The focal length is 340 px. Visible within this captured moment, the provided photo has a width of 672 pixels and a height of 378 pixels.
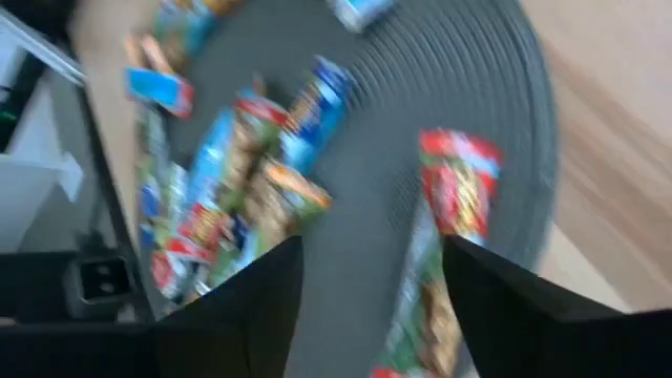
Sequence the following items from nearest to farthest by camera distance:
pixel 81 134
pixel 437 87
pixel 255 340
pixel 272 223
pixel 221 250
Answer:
1. pixel 255 340
2. pixel 437 87
3. pixel 272 223
4. pixel 221 250
5. pixel 81 134

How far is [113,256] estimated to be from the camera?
333mm

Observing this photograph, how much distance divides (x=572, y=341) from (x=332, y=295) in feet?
0.565

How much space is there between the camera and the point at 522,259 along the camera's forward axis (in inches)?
6.43

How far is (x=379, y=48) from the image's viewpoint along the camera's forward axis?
0.213 meters

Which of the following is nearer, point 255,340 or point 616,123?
point 255,340

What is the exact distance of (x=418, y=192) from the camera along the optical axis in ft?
0.627

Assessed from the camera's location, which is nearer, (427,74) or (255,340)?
(255,340)

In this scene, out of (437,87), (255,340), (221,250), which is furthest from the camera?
(221,250)

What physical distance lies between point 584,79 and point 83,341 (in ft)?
0.657

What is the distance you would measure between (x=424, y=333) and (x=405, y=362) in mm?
18

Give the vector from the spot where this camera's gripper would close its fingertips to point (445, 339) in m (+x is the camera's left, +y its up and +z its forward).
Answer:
(-0.038, -0.051, 0.049)

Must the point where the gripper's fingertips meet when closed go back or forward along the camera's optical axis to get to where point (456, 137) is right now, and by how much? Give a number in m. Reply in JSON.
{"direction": "forward", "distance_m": 0.060}

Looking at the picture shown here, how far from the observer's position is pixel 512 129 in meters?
0.169

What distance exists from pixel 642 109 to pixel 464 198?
8.4cm

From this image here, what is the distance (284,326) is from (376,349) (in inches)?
5.26

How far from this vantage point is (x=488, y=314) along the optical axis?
77 mm

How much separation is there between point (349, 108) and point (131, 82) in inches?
10.06

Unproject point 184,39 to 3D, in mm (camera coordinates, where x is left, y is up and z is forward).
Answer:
(146, 142, 316)

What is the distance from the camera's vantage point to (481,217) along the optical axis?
0.161 m

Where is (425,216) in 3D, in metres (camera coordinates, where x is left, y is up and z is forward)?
(-0.043, -0.013, 0.173)

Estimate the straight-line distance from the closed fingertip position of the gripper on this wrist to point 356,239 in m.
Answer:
0.101

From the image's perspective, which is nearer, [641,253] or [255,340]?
[255,340]

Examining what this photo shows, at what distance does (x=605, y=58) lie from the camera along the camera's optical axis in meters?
0.156

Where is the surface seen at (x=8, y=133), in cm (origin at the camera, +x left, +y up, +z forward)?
(57.3, 9.9, 58.4)

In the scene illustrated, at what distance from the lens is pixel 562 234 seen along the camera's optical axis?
6.22 inches

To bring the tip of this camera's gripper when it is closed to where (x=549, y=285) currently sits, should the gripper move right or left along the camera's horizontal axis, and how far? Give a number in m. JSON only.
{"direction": "right", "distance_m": 0.033}
